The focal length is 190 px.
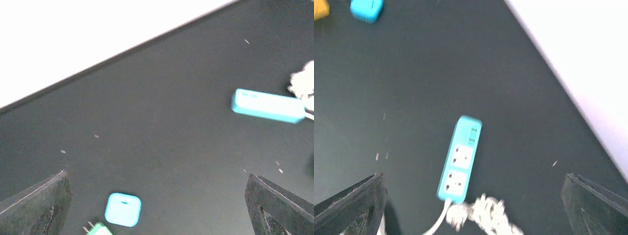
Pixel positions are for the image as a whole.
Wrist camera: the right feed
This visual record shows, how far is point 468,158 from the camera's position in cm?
36.6

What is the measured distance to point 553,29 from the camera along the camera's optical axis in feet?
1.641

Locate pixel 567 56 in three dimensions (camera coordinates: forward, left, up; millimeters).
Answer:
(494, -256, 160)

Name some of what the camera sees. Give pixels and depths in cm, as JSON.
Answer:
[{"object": "teal strip", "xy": [460, 167], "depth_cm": 35.8}, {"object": "white plug", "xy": [458, 215], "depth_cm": 33.3}]

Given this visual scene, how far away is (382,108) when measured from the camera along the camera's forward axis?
1.270 ft

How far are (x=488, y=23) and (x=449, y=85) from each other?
23.1 cm

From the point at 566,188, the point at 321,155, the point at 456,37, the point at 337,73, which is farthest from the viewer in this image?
the point at 456,37

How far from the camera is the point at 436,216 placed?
0.351 meters

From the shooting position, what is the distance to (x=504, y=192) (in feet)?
1.299

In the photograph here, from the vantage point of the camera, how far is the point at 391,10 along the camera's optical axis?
46.5 centimetres

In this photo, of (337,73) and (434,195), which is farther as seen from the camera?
(337,73)

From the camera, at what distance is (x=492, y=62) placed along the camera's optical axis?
49.1 cm

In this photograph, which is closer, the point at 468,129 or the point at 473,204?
the point at 473,204

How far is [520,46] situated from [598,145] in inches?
13.28

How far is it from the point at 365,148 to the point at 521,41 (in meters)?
0.476

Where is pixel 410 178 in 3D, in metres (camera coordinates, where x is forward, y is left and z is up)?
(0.360, 0.110, -0.114)

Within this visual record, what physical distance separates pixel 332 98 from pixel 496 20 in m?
0.456

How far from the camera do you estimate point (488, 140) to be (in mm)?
422
